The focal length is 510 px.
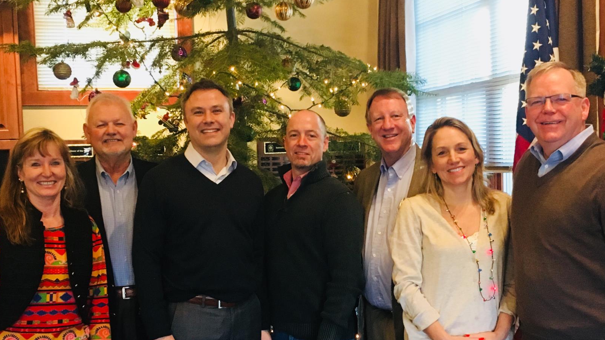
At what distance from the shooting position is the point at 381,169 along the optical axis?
2.10 m

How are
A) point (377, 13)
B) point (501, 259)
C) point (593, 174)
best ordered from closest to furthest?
point (593, 174) → point (501, 259) → point (377, 13)

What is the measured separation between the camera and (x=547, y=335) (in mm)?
1526

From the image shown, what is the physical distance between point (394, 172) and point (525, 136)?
100cm

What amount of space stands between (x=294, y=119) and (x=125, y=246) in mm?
834

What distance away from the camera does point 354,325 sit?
1909 millimetres

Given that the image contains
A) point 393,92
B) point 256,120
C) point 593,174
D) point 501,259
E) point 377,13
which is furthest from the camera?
point 377,13

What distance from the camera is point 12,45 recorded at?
8.06 feet

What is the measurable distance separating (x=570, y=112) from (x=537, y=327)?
673mm

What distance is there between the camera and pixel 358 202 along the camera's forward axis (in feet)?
6.36

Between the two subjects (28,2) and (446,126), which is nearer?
(446,126)

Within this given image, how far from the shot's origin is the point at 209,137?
1.89 metres

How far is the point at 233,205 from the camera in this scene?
1895 millimetres

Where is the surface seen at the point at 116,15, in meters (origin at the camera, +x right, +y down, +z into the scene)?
(-1.01, -0.84, 2.83)

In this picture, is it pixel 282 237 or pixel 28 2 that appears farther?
pixel 28 2

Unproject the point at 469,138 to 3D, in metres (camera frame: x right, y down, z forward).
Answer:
(0.58, -0.11, 1.75)

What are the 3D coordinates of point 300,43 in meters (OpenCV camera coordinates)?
(-0.02, -1.01, 4.12)

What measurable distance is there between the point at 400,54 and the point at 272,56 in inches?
65.3

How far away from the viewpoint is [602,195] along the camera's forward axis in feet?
4.67

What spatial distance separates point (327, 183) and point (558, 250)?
0.83 meters

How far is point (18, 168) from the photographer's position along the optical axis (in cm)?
178

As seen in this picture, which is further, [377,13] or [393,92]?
[377,13]

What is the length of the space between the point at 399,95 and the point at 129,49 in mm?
1340
